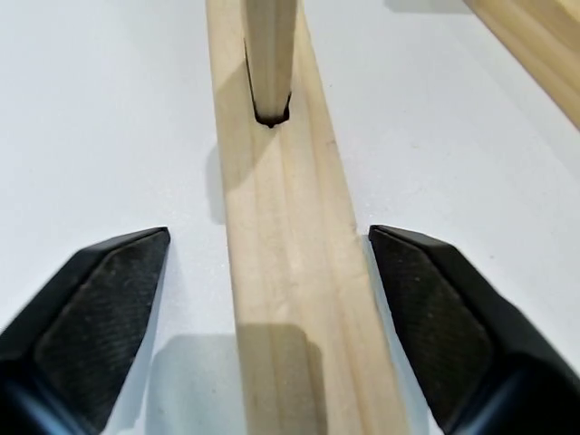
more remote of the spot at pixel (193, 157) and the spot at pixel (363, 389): spot at pixel (193, 157)
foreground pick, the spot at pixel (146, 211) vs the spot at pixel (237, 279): spot at pixel (237, 279)
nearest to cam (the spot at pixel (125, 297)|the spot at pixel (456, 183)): spot at pixel (125, 297)
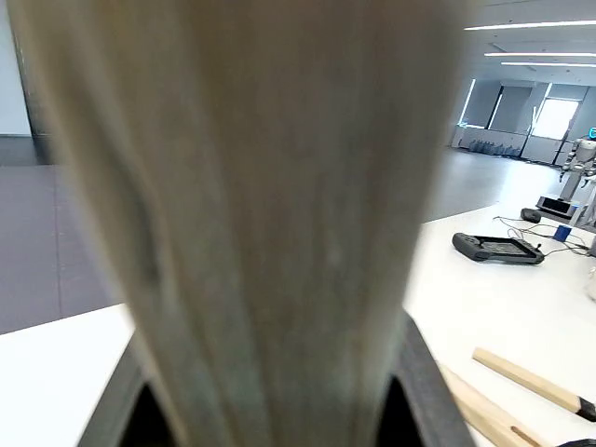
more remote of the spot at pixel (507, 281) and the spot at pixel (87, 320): spot at pixel (507, 281)
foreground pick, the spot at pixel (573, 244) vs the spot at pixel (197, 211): spot at pixel (197, 211)
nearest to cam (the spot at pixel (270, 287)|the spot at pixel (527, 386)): spot at pixel (270, 287)
